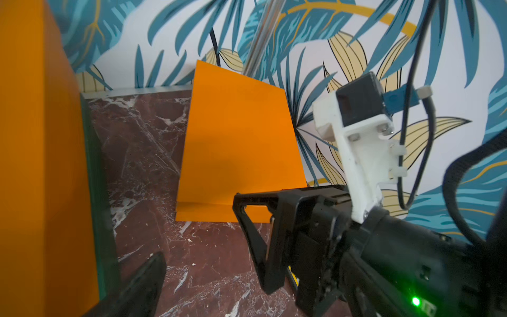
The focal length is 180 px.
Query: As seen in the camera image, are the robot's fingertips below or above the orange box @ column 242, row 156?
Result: In the camera image, the robot's fingertips are below the orange box @ column 242, row 156.
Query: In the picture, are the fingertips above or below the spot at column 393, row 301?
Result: In the picture, the fingertips are above the spot at column 393, row 301.
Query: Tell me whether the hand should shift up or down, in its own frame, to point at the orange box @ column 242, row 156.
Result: Go down.
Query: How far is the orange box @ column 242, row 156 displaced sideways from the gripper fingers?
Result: From here, 2.1 cm to the left.
